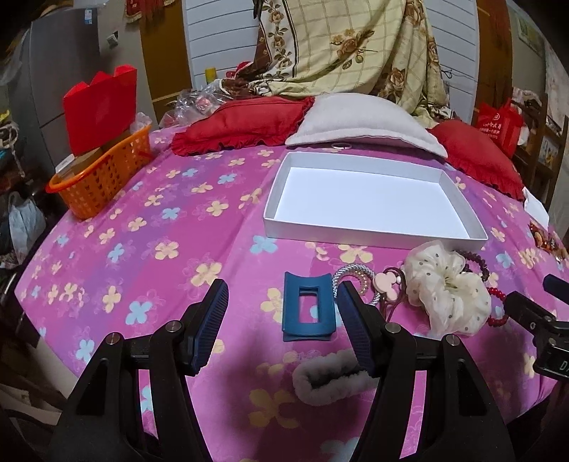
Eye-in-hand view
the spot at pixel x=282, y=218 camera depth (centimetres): 31.7
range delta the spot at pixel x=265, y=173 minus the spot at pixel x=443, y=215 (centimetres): 11.5
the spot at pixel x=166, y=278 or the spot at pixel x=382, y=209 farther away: spot at pixel x=382, y=209
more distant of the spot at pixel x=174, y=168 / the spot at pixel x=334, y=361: spot at pixel x=174, y=168
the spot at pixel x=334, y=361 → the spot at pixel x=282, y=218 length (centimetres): 21.6
